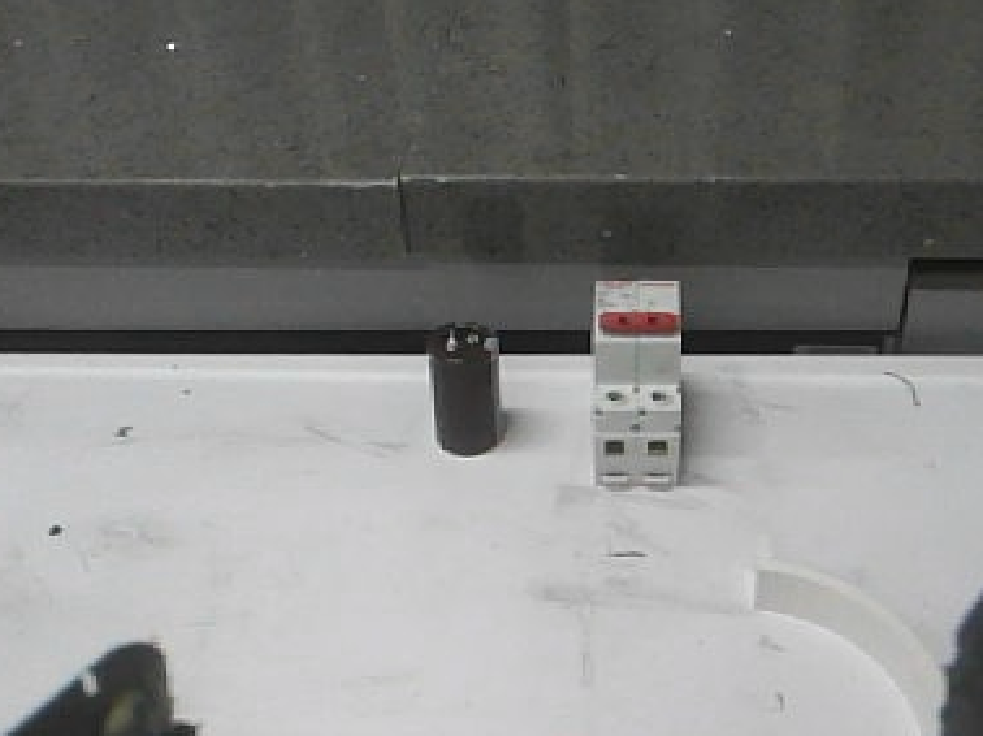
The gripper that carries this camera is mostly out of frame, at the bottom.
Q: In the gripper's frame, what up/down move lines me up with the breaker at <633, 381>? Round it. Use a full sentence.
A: For the arm to point straight at the breaker at <633, 381>, its up/down shift in the gripper's own frame is 11cm down.
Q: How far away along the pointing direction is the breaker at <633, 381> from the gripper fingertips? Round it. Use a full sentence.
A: The axial distance from the jaws to the breaker at <633, 381> is 38cm.
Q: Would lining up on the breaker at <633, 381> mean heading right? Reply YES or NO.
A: YES.
